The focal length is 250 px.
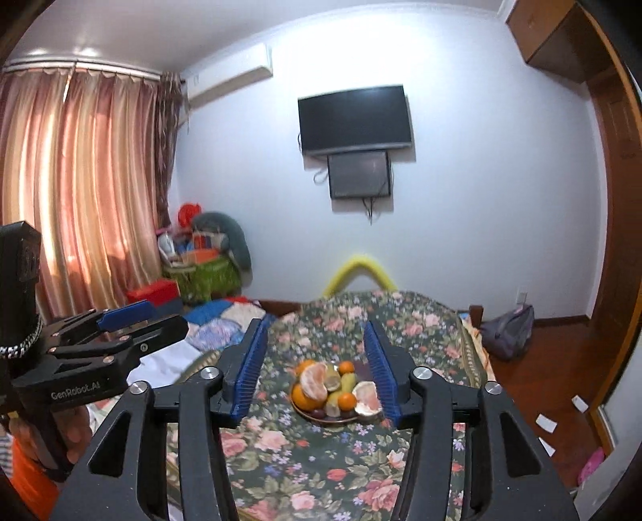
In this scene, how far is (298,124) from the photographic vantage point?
156.9 centimetres

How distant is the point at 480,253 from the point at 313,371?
58.63 inches

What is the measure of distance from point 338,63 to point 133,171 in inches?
69.93

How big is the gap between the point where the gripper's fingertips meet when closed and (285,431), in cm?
36.4

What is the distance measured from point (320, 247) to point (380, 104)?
1.080 metres

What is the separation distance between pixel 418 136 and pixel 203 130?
177.6 cm

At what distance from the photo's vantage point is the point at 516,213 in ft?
3.997

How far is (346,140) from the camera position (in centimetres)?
143.1

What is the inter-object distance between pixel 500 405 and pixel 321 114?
1.730 meters

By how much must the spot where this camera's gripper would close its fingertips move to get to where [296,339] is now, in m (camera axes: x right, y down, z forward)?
(-0.055, 0.195, 0.631)

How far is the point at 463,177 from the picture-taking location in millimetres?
1302

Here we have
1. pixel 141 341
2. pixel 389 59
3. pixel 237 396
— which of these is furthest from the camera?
pixel 389 59

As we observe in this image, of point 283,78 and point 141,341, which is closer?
point 141,341

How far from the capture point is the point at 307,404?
404mm

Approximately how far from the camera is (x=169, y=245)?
1.833 m

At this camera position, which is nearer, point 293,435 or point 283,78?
point 293,435

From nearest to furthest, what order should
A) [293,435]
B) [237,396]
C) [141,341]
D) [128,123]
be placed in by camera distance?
[237,396] → [141,341] → [293,435] → [128,123]

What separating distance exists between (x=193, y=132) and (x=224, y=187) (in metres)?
0.710

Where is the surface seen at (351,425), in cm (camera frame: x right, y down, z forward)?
(6.8, 28.5, 37.3)

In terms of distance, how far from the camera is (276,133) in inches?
64.56

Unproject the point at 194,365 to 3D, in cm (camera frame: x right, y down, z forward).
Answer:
(-32.9, 27.5, 58.9)

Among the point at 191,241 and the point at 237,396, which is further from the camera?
the point at 191,241

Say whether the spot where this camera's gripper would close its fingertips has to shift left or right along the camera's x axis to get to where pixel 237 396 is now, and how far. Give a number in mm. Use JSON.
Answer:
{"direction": "left", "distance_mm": 24}

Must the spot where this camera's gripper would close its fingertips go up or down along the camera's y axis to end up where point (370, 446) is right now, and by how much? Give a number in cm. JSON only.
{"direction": "down", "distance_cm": 25.9}

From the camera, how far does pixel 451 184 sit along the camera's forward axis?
4.412 feet

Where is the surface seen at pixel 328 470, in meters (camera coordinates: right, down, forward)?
(0.023, 0.311, 0.283)

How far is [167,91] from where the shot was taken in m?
1.605
